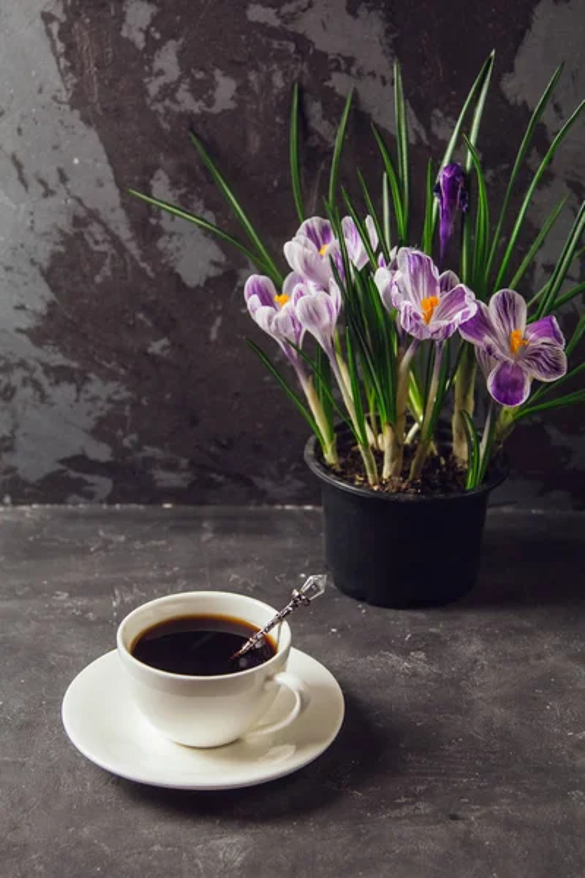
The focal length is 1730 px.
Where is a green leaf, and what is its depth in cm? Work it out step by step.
Position in the image: (519, 161)
Endpoints: (487, 272), (560, 65)
Apparent size = sqrt((560 - 487)^2 + (272 - 65)^2) = 219 px
Actual size: about 12.6 cm
Distance = focal length * actual size / apparent size = 1730 * 12.6 / 219 = 99.5 cm
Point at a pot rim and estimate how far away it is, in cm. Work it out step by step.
Position in the image: (392, 496)
Endpoints: (309, 468), (497, 486)
Apparent size = sqrt((497 - 309)^2 + (486 - 468)^2) = 189 px
Actual size: about 11.4 cm
Distance = focal length * actual size / apparent size = 1730 * 11.4 / 189 = 104.3 cm
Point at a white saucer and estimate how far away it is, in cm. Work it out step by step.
Position in the image: (183, 764)
Endpoints: (66, 729), (335, 735)
Apparent size = sqrt((335 - 66)^2 + (735 - 729)^2) = 269 px
Actual size: about 13.6 cm
Distance = focal length * actual size / apparent size = 1730 * 13.6 / 269 = 87.5 cm
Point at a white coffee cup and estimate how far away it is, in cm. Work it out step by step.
Position in the image: (209, 694)
Endpoints: (117, 641), (303, 710)
Apparent size = sqrt((303 - 117)^2 + (710 - 641)^2) = 198 px
Actual size: about 9.8 cm
Distance = focal length * actual size / apparent size = 1730 * 9.8 / 198 = 85.6 cm
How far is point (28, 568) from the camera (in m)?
1.05
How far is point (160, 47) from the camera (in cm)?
104.0
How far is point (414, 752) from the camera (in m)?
0.89
